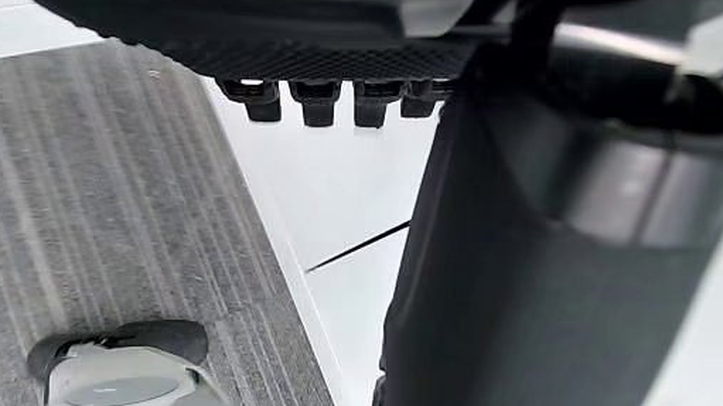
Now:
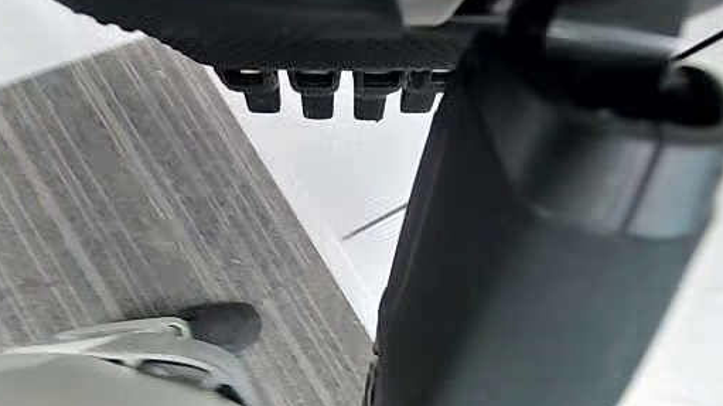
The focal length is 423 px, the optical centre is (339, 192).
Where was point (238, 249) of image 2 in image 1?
[200, 264]
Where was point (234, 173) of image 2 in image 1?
[211, 185]
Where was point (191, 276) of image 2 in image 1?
[144, 284]
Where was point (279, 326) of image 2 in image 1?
[228, 353]
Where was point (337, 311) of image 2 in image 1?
[293, 347]
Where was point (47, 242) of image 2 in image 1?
[2, 225]
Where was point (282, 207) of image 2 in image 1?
[255, 227]
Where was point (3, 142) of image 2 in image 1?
out of view
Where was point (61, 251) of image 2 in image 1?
[15, 236]
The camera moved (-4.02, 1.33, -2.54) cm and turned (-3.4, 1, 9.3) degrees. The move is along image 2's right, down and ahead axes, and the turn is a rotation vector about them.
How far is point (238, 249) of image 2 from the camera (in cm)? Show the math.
In image 1: (200, 264)
Lens distortion: small
Corrected for the turn = (200, 264) rotated by (3.4, -1, -9.3) degrees = (205, 261)
Disparity in x = 205 - 238 = -33 px
Pixels from centre = 205 - 339 = -134 px
Depth = (focal length × move right - pixels from centre × move ahead) / disparity = (423 × (-4.02) - (-134) × (-2.54)) / (-33) = (-1700.46 - 340.36) / (-33) = -2040.82 / (-33) = 61.8 cm
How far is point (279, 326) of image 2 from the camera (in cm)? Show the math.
In image 1: (228, 353)
Lens distortion: small
Corrected for the turn = (228, 353) rotated by (3.4, -1, -9.3) degrees = (248, 342)
Disparity in x = 248 - 279 = -31 px
Pixels from centre = 248 - 339 = -91 px
Depth = (focal length × move right - pixels from centre × move ahead) / disparity = (423 × (-4.02) - (-91) × (-2.54)) / (-31) = (-1700.46 - 231.14) / (-31) = -1931.6 / (-31) = 62.3 cm
